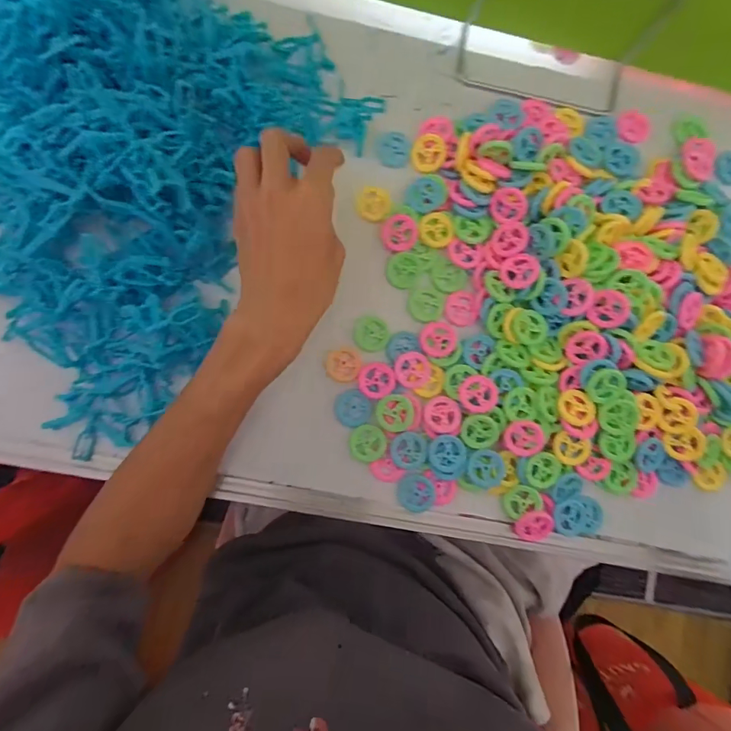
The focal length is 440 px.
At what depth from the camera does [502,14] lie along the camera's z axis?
1.330 ft

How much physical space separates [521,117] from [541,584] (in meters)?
0.487

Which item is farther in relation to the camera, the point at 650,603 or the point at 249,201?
the point at 650,603

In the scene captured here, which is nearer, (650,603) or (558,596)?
(558,596)

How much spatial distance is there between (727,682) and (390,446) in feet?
3.241

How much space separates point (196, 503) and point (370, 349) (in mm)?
174

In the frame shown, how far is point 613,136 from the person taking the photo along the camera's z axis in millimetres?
399

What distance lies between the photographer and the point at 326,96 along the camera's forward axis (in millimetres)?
368

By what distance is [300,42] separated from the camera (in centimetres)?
36.9

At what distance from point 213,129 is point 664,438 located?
440 mm

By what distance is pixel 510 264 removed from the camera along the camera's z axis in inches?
14.15

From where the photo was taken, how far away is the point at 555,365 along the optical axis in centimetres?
36.0

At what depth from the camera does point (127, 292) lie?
0.325m

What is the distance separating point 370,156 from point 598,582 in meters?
0.817

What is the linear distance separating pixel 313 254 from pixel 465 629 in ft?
1.252

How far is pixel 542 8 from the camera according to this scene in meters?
0.395

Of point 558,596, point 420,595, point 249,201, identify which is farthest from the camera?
point 558,596

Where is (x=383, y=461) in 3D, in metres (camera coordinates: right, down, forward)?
(0.014, 0.077, 0.351)

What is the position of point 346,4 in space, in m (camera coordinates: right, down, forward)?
(-0.016, -0.314, 0.379)

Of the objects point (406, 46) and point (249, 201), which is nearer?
point (249, 201)

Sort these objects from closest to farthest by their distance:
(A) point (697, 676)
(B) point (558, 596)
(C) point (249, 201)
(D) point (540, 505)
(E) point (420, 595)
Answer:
(C) point (249, 201), (D) point (540, 505), (E) point (420, 595), (B) point (558, 596), (A) point (697, 676)

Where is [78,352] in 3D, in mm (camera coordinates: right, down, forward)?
(-221, -10, 335)

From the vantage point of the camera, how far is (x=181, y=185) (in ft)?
0.996
